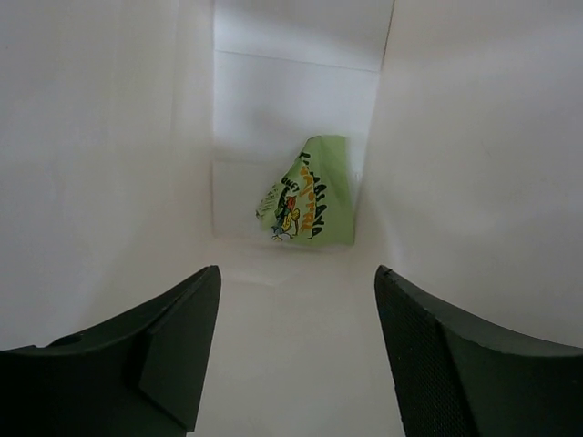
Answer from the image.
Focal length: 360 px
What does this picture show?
A small green packet with printed lettering and a colourful picture lies inside a pale, whitish container, with two dark gripper fingers at the bottom of the view.

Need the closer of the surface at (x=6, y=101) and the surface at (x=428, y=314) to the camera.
surface at (x=428, y=314)

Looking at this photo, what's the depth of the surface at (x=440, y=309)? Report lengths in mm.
97

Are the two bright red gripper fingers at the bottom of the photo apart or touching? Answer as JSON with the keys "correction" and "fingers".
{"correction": "The gripper fingers are black, not bright red.", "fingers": "apart"}

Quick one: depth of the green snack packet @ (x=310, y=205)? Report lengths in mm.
268

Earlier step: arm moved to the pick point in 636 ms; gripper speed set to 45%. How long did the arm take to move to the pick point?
The arm took 636 ms to move to the pick point.

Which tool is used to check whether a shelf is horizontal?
A spirit level

